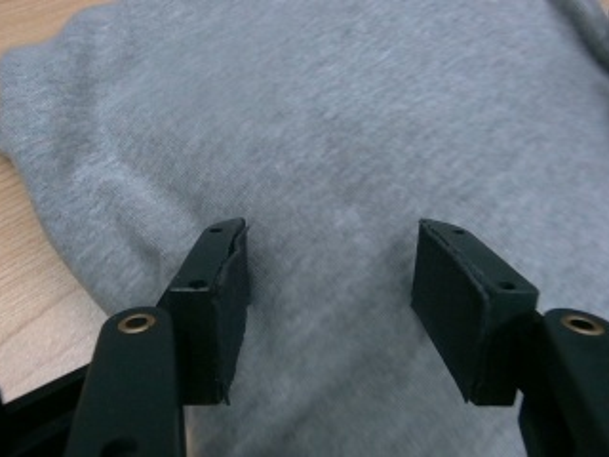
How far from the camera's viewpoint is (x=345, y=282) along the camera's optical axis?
0.325 ft

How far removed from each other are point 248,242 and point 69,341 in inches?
2.46

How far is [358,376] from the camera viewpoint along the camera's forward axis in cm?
9.2

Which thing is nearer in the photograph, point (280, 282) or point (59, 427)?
point (59, 427)

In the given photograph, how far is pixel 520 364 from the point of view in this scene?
7.1 centimetres

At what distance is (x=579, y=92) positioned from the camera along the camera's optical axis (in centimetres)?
15.3

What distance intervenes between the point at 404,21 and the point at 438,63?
27mm

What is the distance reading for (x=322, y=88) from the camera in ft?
0.45

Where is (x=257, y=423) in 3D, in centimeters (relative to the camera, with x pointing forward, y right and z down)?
(8.9, -1.0, 4.2)

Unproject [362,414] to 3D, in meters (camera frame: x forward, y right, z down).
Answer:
(0.090, 0.013, 0.040)

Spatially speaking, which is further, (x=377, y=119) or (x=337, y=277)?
(x=377, y=119)

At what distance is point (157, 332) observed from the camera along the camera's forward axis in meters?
0.06

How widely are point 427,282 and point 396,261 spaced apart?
12mm

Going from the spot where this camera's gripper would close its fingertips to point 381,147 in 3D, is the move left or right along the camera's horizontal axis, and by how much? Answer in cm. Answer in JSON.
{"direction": "right", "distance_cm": 1.8}

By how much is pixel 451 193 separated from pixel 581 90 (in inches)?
3.38

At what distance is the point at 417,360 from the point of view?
9.4 cm

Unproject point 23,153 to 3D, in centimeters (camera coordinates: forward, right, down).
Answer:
(12.2, -8.5, -2.3)

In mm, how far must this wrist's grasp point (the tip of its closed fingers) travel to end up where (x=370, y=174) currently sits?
26

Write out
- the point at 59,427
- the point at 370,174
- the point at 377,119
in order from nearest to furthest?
the point at 59,427 → the point at 370,174 → the point at 377,119

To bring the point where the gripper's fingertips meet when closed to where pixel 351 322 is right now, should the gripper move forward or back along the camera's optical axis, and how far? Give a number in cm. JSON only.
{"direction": "back", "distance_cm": 1.8}

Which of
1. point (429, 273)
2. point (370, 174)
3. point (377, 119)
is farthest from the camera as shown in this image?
point (377, 119)

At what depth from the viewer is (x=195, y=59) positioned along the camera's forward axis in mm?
152

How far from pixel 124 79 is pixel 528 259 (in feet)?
0.47

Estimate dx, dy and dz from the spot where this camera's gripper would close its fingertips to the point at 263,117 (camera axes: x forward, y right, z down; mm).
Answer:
(20, -19, -44)

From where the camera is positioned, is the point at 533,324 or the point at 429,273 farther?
the point at 429,273

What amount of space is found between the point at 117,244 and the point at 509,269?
0.09 metres

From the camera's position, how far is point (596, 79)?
0.16 m
